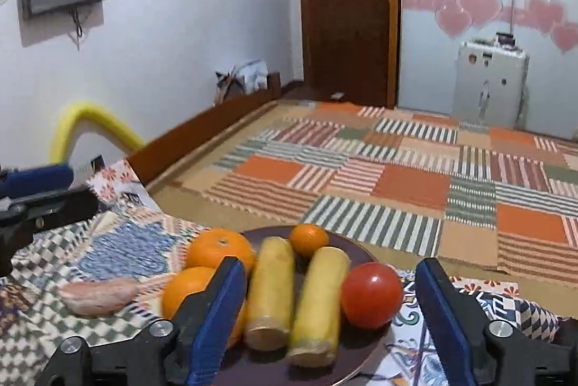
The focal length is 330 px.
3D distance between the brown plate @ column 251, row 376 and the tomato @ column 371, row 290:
10.9 cm.
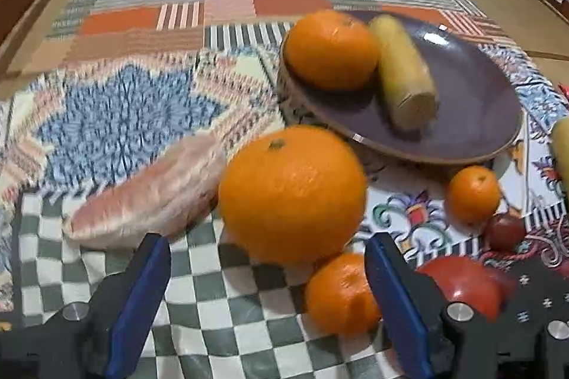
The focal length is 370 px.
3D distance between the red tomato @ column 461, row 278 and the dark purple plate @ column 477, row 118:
16.0 cm.
